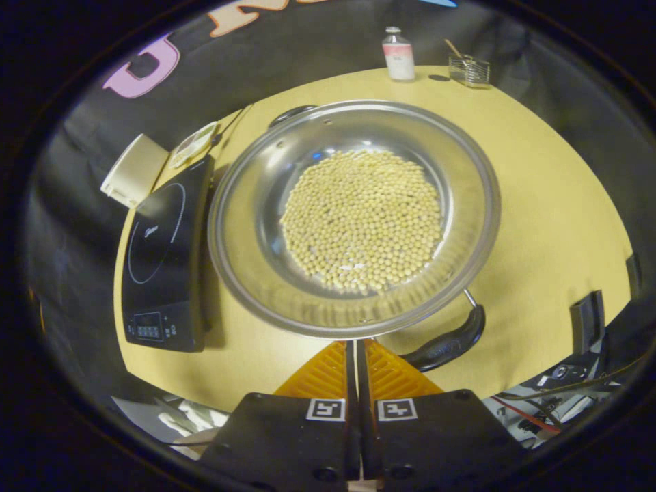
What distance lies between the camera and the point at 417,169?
239mm

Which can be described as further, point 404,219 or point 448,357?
point 404,219

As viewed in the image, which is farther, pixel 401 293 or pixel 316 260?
pixel 316 260

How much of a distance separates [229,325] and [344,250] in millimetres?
192

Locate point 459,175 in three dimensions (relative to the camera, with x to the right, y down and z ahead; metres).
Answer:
(0.132, -0.084, 0.185)

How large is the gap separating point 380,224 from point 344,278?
0.076m

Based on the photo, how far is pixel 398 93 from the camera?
32.5 centimetres

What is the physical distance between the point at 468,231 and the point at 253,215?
0.763 ft

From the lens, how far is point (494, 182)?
13.9 centimetres

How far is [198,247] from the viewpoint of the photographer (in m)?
0.265

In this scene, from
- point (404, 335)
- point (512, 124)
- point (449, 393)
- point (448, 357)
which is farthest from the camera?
point (512, 124)

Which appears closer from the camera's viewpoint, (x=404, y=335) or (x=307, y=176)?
(x=404, y=335)

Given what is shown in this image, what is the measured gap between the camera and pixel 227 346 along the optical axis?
247 mm

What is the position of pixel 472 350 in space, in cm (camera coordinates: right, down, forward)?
(13.8, 11.7, 15.6)

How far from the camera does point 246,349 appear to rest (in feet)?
0.780

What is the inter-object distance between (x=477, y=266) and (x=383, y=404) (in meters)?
0.120

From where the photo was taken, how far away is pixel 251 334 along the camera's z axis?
0.242 metres

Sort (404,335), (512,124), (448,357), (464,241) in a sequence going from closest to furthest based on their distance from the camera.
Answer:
(448,357) → (464,241) → (404,335) → (512,124)

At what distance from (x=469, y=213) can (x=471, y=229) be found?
21 mm

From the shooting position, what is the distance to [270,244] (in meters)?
0.251

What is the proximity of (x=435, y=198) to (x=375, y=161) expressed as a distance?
97 millimetres

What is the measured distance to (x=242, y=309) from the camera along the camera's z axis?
258 mm

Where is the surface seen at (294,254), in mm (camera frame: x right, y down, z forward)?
(-38, 11, 246)
